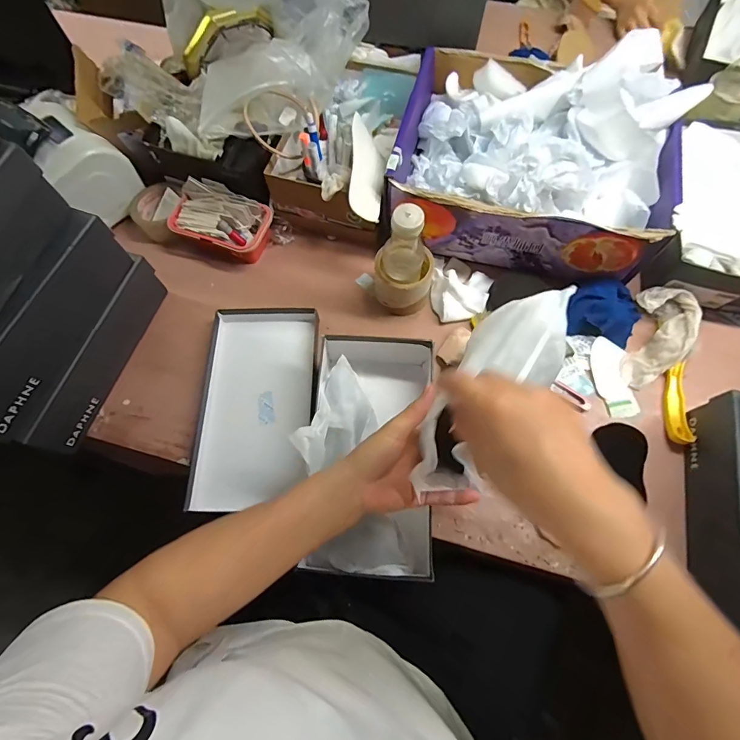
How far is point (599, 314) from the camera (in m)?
0.613
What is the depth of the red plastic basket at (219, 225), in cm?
70.0
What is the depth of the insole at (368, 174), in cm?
61.5
